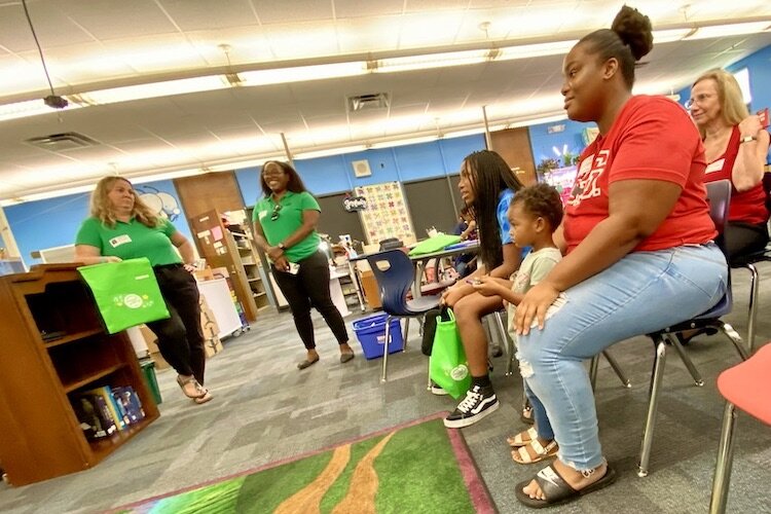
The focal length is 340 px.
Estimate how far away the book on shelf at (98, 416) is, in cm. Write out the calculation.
Opposite edges: (84, 393), (104, 438)
Actual size ≈ 29.3 cm
Apparent size = √((104 − 84)² + (438 − 393)²) = 49 px
Depth = focal length × actual size / apparent size = 340 × 29.3 / 49 = 203.3 cm
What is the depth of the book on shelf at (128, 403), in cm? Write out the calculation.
Opposite edges: (119, 386), (135, 424)
Actual size ≈ 26.2 cm
Apparent size = √((135 − 119)² + (424 − 386)²) = 41 px
Depth = focal length × actual size / apparent size = 340 × 26.2 / 41 = 217.3 cm
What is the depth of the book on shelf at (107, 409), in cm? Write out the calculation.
Opposite edges: (94, 388), (123, 428)
Actual size ≈ 30.3 cm
Apparent size = √((123 − 94)² + (428 − 388)²) = 49 px
Depth = focal length × actual size / apparent size = 340 × 30.3 / 49 = 210.2 cm
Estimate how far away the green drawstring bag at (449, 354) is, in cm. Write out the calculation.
Opposite edges: (441, 313), (457, 399)
Actual size ≈ 37.4 cm
Apparent size = √((457 − 441)² + (399 − 313)²) = 87 px
Depth = focal length × actual size / apparent size = 340 × 37.4 / 87 = 146.2 cm
